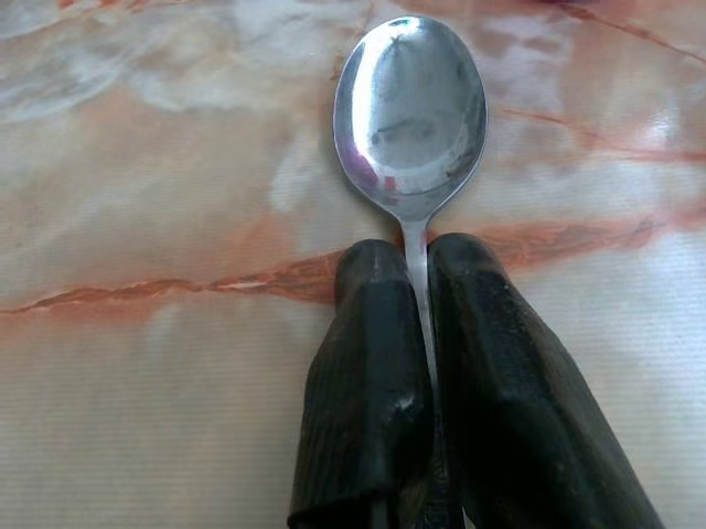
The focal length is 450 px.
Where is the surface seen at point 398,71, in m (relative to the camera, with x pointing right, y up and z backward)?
(0.013, 0.054, -0.126)

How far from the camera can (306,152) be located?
0.124m

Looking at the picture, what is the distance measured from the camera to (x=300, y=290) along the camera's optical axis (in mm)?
106

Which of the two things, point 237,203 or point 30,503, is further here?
point 237,203

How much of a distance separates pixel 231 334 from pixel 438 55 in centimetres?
9.4

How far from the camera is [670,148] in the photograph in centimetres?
11.0

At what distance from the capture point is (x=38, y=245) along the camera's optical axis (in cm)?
12.4

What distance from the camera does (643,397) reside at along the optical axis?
82mm

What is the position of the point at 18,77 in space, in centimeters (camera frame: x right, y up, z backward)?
(-12.3, 6.8, -16.4)

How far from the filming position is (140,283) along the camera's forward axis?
113 millimetres

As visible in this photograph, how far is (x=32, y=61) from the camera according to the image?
0.168m

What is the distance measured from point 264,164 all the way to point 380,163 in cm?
3.2

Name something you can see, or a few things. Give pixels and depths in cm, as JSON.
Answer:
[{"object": "metal spoon", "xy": [410, 110], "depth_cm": 12.2}]

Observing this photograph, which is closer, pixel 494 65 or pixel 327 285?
pixel 327 285

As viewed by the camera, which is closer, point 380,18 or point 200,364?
point 200,364

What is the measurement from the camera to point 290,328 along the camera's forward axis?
0.101m

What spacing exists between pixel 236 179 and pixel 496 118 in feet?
0.240

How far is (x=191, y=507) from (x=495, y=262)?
7.6 cm
